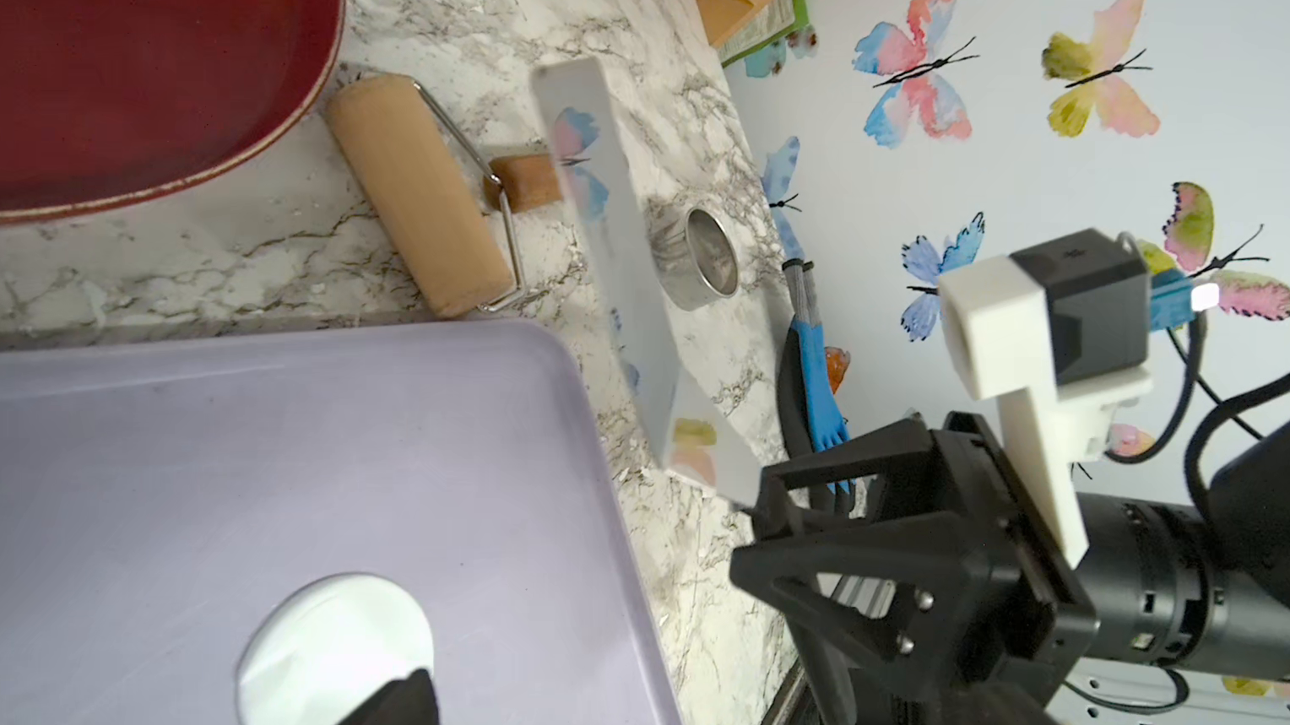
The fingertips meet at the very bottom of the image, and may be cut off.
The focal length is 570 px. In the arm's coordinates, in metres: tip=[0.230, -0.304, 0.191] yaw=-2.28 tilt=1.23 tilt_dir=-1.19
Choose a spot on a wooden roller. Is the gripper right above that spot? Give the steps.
Wooden roller: pixel (422, 194)
Spot straight below the gripper: (277, 723)
Error right in the picture ≈ -0.018 m (as if seen from straight overhead; perspective puts the point's pixel right of the landing spot)
Error up in the picture ≈ 0.190 m
Picture right, in the arm's axes = (cos(yaw), sin(yaw)) = (cos(-2.28), sin(-2.28)) = (-0.651, -0.759)
Picture up, in the arm's axes = (-sin(yaw), cos(yaw)) = (0.759, -0.651)
Move = error right × picture right + error up × picture up = -0.018 × (-0.651, -0.759) + 0.190 × (0.759, -0.651) = (0.156, -0.110) m
Goal = tip + move = (0.230, -0.304) + (0.156, -0.110) = (0.386, -0.414) m
Distance to move = √(0.156² + (-0.110)²) = 0.191 m
Lined up (within 0.02 m)? 0.191 ≥ 0.02, so no
